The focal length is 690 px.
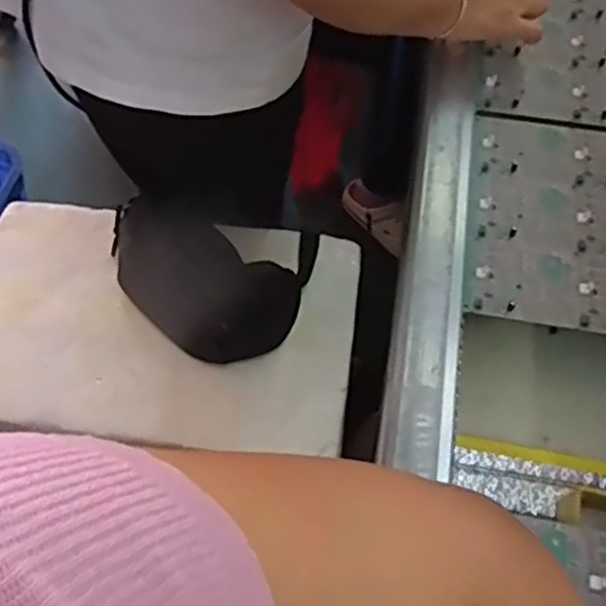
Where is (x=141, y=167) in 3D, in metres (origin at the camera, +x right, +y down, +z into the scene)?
(-0.190, -0.158, 0.799)

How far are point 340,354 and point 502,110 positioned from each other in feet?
0.987

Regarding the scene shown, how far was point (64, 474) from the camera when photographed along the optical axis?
0.209 meters

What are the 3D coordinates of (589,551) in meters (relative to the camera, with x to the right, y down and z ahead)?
(0.193, 0.168, 0.482)

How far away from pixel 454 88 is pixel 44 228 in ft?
1.650

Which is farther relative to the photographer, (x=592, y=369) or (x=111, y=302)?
(x=111, y=302)

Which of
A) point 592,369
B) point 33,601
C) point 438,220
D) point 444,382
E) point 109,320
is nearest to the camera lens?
point 33,601

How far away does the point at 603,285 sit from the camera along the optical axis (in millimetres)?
581

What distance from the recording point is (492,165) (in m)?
0.640

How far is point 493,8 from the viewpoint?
62.5 cm

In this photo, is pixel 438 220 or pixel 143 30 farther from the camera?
pixel 438 220

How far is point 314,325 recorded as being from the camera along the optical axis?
0.776 metres

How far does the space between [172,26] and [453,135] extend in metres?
0.273

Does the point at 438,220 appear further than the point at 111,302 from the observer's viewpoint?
No

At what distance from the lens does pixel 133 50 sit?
0.543 meters

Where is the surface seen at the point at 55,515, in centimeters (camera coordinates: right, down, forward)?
(-7.1, 6.1, 19.6)

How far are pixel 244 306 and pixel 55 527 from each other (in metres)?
0.587

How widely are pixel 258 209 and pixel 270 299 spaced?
137 mm

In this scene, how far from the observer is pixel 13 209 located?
0.851m

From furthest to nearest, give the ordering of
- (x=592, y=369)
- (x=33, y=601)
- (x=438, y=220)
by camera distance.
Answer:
(x=592, y=369), (x=438, y=220), (x=33, y=601)

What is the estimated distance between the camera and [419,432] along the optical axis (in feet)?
1.652

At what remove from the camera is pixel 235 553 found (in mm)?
228

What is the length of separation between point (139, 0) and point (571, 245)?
40.4 cm
